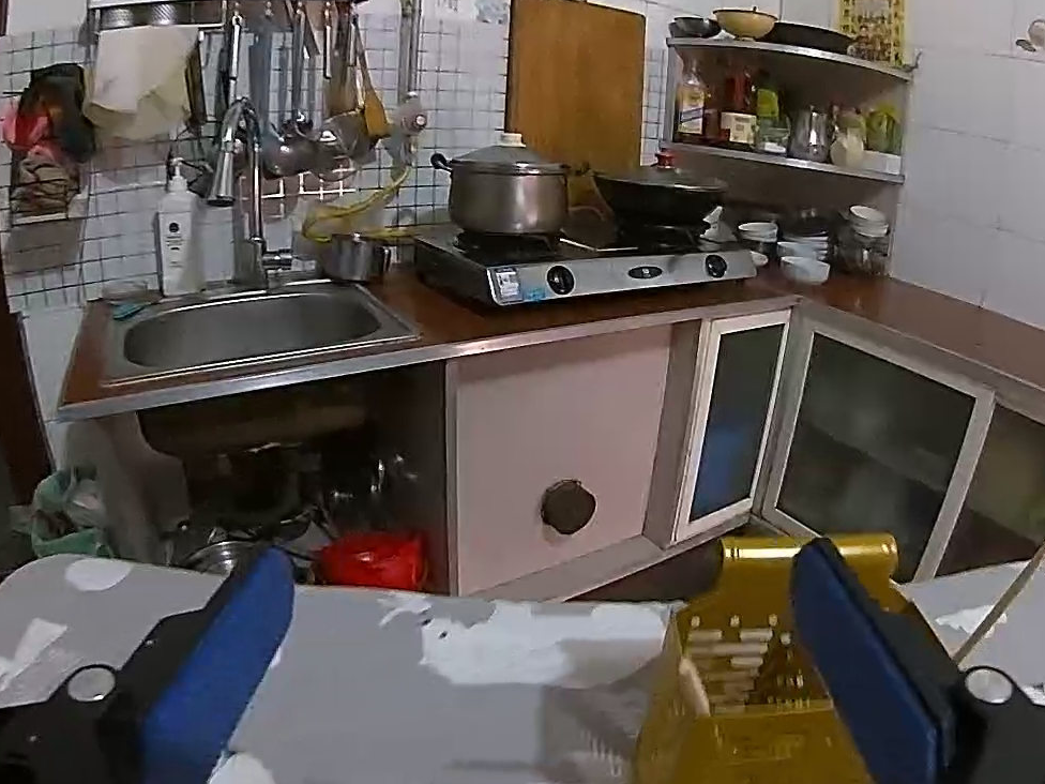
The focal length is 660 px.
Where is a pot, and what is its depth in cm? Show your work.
Pixel: (504, 189)
Edge pixels: (449, 183), (566, 185)
Apparent size = √((566 − 449)² + (185 − 183)²) = 117 px
Actual size ≈ 23.0 cm
Depth = focal length × actual size ÷ apparent size = 660 × 23.0 ÷ 117 = 129.7 cm
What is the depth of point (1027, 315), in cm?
145.7
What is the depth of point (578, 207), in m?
1.69
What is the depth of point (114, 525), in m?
0.83
